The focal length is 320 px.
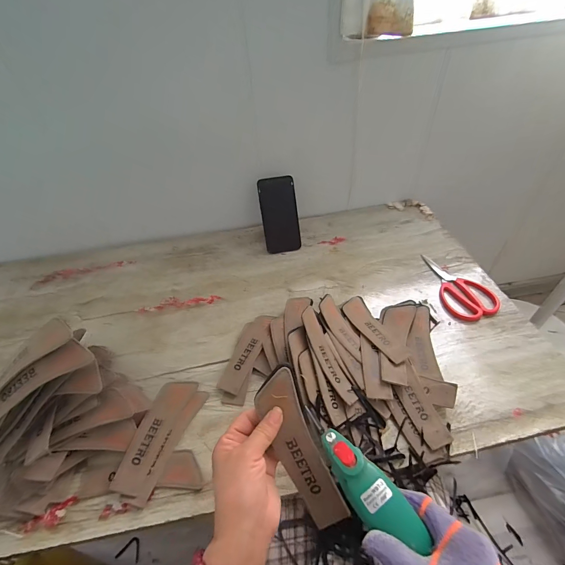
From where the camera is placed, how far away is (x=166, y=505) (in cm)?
41.4

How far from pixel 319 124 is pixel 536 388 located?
63.6 cm

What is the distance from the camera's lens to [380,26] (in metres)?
0.617

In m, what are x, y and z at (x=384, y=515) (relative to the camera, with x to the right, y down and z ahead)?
(0.087, 0.198, 0.270)

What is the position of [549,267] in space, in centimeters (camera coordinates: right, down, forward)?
(96.5, -5.4, 114.6)

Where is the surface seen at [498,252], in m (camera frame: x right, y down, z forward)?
(0.789, -0.110, 1.157)

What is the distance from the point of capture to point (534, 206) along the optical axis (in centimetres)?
100.8

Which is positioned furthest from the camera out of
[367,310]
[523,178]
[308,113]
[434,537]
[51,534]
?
[523,178]

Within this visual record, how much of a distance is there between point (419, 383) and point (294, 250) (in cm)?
40.2

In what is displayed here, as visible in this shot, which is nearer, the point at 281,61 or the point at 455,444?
the point at 455,444

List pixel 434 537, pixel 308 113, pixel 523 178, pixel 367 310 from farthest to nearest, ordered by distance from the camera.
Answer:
pixel 523 178 > pixel 308 113 > pixel 367 310 > pixel 434 537

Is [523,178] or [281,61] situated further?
[523,178]

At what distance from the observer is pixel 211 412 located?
1.608 ft

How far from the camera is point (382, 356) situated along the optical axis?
0.515 metres

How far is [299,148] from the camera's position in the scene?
2.403ft

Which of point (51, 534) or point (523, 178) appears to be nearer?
point (51, 534)

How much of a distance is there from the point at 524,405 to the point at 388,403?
208 mm

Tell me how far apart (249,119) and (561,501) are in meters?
1.108

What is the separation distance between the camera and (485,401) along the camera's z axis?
1.596ft

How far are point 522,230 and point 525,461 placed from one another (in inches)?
28.58

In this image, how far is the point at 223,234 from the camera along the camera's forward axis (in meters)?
0.838

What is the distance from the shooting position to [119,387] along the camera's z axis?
0.454m

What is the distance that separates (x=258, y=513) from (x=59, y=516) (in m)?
0.316
